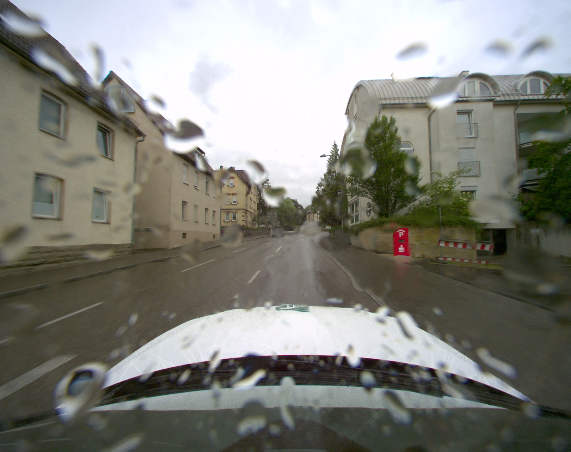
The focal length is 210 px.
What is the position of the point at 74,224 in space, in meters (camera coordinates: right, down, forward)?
(-8.81, 0.00, 8.75)

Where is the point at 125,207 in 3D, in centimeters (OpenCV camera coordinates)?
(-874, -89, 1135)

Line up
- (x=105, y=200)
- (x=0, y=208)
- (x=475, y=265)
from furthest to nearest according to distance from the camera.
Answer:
(x=105, y=200) → (x=475, y=265) → (x=0, y=208)

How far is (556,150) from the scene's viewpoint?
53.1ft

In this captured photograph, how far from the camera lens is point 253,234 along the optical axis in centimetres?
3733

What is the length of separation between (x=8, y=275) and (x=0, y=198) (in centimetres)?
234

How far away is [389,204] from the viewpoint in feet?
53.1

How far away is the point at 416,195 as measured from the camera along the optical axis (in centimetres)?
1349

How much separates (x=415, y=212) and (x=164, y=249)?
17376mm

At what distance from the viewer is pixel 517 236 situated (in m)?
15.7

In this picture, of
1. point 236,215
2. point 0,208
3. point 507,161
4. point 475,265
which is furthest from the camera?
point 236,215

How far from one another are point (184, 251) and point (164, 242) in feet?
7.47

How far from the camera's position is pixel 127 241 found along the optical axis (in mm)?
11523

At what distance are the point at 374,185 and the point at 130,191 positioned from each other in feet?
47.8

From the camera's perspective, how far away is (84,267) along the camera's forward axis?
26.6 ft

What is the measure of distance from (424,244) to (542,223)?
9955 mm

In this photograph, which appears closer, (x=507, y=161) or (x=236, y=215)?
(x=507, y=161)

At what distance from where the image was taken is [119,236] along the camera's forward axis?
11012mm

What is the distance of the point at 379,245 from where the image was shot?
1226cm

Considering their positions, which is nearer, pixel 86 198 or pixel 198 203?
pixel 86 198

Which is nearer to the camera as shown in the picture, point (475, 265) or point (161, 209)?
point (475, 265)

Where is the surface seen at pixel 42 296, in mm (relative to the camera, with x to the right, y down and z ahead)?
(-8748, 2512, 7573)

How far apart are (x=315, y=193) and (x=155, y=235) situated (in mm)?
20159
